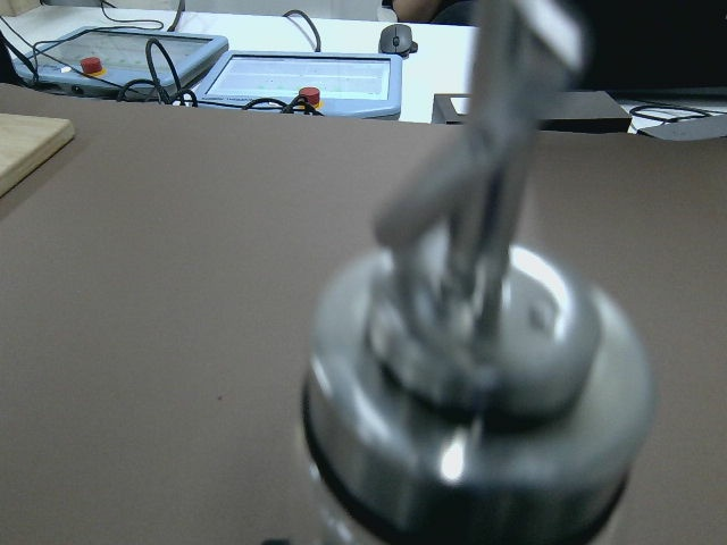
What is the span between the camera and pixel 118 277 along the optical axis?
34.6 cm

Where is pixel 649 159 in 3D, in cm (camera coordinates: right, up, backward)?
(26.0, 10.2, -47.9)

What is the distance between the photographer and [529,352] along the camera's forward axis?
21.5 centimetres

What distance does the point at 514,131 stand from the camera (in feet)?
0.566

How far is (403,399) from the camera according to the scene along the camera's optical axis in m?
0.206

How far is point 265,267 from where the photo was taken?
14.05 inches

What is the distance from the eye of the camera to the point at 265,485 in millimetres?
242

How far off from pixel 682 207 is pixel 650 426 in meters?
0.230

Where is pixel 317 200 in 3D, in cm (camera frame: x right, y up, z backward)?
(-3.8, 5.6, -42.0)

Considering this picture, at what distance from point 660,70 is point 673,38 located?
1.31 inches

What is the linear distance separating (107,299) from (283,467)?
16.7 cm

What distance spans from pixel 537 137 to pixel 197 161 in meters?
0.317

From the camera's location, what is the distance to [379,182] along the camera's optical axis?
1.447 feet

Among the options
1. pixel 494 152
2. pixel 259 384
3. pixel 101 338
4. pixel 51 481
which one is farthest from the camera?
pixel 101 338

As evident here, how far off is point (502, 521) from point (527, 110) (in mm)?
147

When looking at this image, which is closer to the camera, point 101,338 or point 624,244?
point 101,338

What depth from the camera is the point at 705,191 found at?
1.448 feet

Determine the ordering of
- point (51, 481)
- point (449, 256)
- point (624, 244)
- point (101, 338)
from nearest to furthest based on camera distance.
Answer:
1. point (449, 256)
2. point (51, 481)
3. point (101, 338)
4. point (624, 244)

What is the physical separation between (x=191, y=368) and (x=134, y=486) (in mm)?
69

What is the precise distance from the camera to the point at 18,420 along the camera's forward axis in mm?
264

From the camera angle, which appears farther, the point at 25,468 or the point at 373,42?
the point at 373,42

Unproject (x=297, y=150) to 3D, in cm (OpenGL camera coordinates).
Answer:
(-6.2, 11.0, -48.0)

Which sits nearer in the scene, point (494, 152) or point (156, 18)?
point (494, 152)
